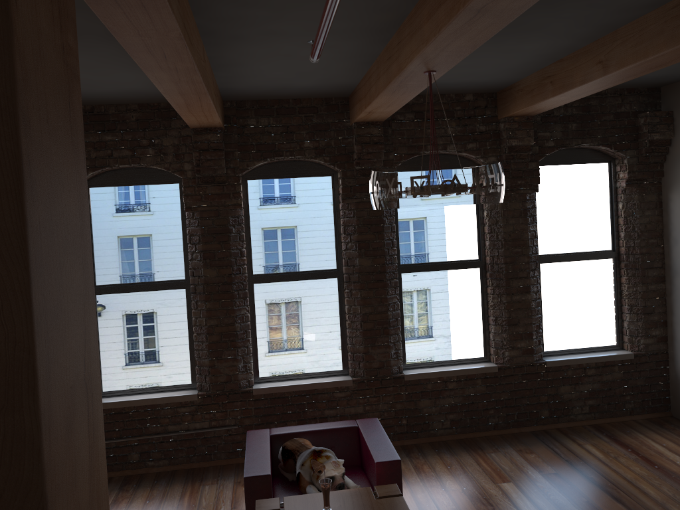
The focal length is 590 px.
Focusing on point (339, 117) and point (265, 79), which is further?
point (339, 117)

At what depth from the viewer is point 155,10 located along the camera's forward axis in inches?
88.8

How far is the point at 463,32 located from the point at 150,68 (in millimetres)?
1618

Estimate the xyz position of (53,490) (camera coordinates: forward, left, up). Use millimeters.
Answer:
(793, 386, -354)

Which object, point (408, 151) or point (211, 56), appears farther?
point (408, 151)

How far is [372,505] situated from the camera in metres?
3.51

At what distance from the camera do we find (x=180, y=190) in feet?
18.4

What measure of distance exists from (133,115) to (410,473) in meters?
4.02

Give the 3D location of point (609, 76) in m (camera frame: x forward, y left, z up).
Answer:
(3.99, -1.83, 1.02)

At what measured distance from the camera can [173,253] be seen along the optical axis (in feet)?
18.5

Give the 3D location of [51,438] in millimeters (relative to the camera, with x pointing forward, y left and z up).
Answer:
(797, 391, -285)

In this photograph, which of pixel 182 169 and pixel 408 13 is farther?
pixel 182 169

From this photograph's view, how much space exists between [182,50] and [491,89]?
360 centimetres

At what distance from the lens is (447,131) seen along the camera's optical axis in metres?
5.71

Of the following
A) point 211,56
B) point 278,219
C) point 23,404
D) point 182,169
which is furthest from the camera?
point 278,219

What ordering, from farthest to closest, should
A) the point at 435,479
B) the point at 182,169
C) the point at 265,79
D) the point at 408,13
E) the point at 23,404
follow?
the point at 182,169
the point at 435,479
the point at 265,79
the point at 408,13
the point at 23,404

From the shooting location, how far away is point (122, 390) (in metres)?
5.57

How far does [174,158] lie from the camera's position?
5.38m

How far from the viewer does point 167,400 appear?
215 inches

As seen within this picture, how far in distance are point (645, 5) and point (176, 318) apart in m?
4.54

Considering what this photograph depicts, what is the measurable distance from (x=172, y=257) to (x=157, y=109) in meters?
1.39

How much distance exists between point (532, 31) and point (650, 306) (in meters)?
3.69

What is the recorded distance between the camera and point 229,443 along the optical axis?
18.2 ft
